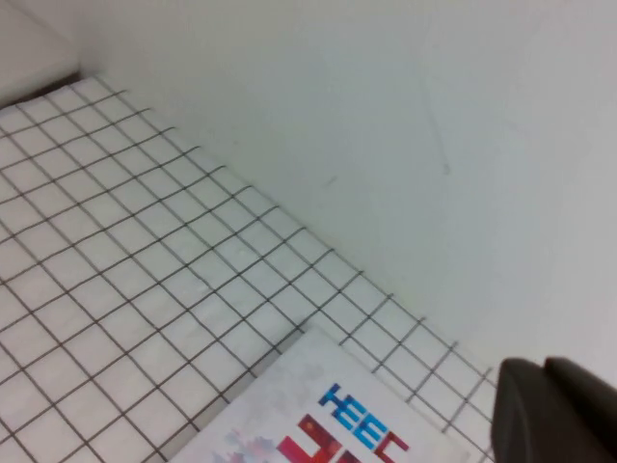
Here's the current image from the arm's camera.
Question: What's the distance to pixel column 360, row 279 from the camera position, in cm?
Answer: 72.2

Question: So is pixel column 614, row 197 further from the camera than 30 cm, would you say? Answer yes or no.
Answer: Yes

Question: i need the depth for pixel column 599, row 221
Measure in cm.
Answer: 50.1

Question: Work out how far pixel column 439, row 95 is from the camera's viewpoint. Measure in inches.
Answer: 20.9

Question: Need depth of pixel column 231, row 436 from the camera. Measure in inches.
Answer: 21.5

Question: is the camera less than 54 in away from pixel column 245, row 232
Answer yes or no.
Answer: Yes

